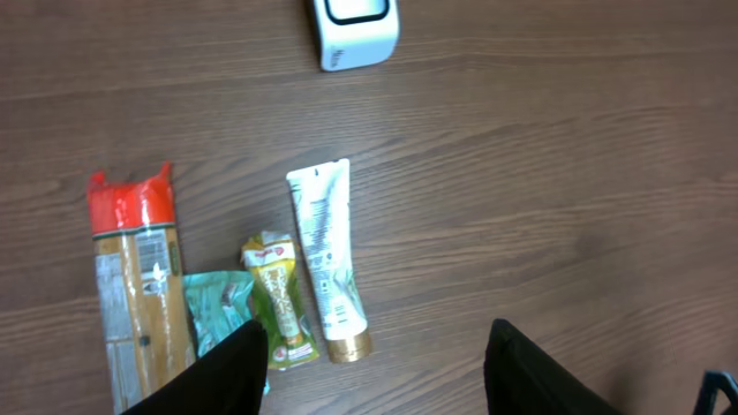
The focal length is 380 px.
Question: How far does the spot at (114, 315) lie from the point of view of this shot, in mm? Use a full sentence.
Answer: The distance between the lens and the spot at (114, 315) is 349 mm.

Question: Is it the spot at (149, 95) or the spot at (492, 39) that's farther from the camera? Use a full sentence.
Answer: Out of the spot at (149, 95) and the spot at (492, 39), the one further from the camera is the spot at (492, 39).

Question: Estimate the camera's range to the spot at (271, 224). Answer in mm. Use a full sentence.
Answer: The spot at (271, 224) has a depth from the camera of 423 mm.

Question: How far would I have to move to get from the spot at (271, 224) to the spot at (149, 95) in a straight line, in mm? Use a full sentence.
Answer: The Euclidean distance from the spot at (271, 224) to the spot at (149, 95) measures 193 mm.

